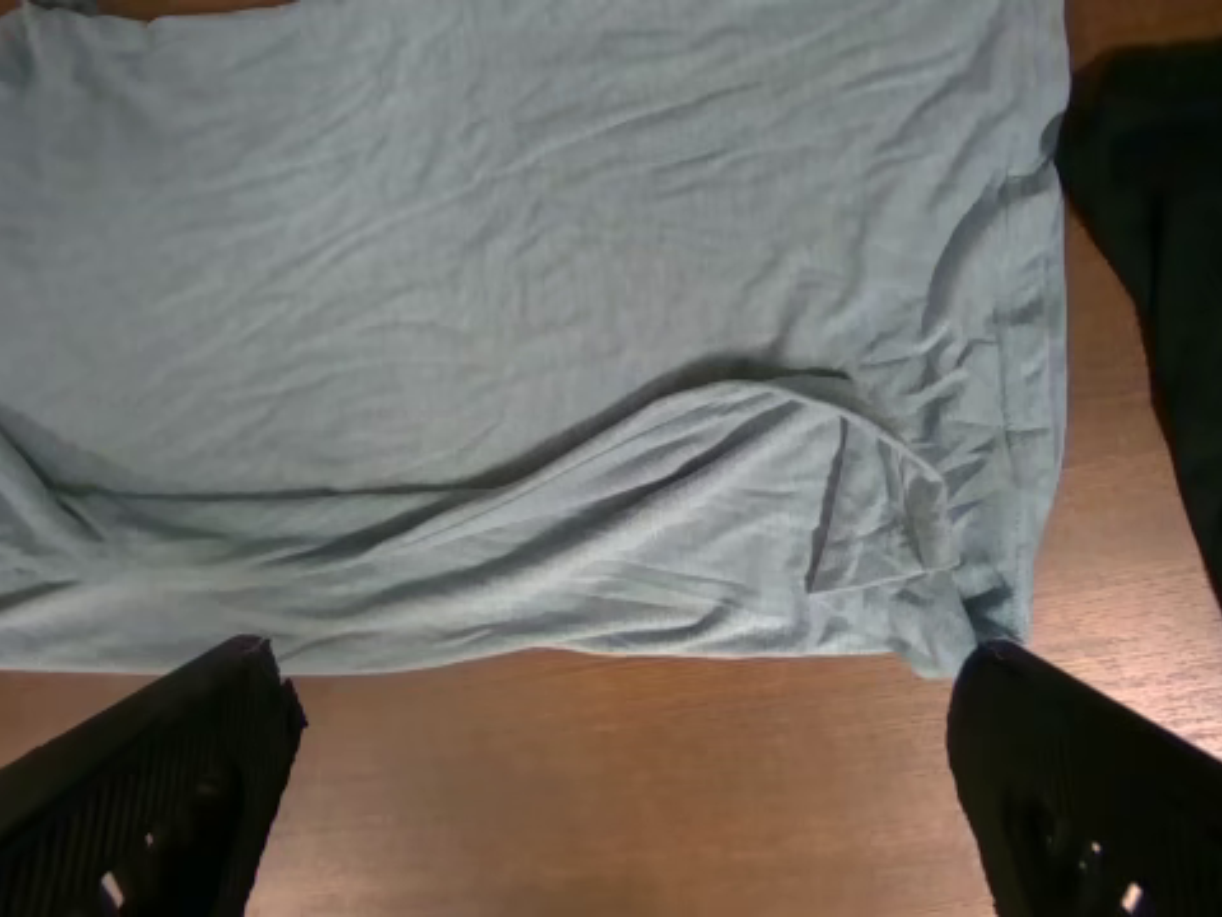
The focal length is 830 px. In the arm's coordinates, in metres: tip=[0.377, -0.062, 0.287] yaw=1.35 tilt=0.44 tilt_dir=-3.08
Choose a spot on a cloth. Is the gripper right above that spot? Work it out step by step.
Cloth: pixel (426, 332)
Where the gripper would land: (706, 523)
Error right in the image ~ -0.134 m
Error up in the image ~ 0.091 m
Image right, in the arm's axes = (cos(yaw), sin(yaw)) = (cos(1.35), sin(1.35)) = (0.219, 0.976)
Image up, in the arm's axes = (-sin(yaw), cos(yaw)) = (-0.976, 0.219)
Move = error right * image right + error up * image up = -0.134 * (0.219, 0.976) + 0.091 * (-0.976, 0.219) = (-0.118, -0.111) m
New position = tip + move = (0.377, -0.062) + (-0.118, -0.111) = (0.259, -0.173) m
Length of the move = sqrt((-0.118)**2 + (-0.111)**2) = 0.162 m
Lined up (within 0.02 m)? 0.162 >= 0.02, so no
